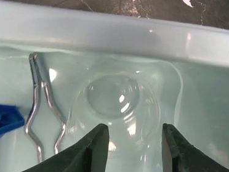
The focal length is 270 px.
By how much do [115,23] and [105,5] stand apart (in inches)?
5.74

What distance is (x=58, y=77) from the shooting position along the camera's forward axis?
0.761 ft

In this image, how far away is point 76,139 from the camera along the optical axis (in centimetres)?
24.2

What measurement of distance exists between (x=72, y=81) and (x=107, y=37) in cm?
15.0

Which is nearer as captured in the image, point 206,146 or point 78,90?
point 206,146

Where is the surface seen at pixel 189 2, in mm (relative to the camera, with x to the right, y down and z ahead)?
(65, -72, 228)

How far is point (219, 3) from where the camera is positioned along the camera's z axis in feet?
0.752

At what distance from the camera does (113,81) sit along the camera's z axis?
23.3 cm

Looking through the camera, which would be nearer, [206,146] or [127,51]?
[127,51]

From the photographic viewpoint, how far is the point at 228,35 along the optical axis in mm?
89

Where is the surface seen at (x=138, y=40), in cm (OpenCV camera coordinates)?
(0.8, -1.5, 8.8)

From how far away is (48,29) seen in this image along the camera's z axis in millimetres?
86

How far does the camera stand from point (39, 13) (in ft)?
0.281

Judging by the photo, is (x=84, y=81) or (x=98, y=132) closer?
(x=98, y=132)

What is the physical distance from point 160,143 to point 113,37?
0.581 ft

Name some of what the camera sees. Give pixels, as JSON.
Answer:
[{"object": "wire metal clamp", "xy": [36, 95]}, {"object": "tiny clear glass flask", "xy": [115, 98]}]

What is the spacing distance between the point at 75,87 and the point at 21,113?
5.1 cm

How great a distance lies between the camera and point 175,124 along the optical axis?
21.1 centimetres
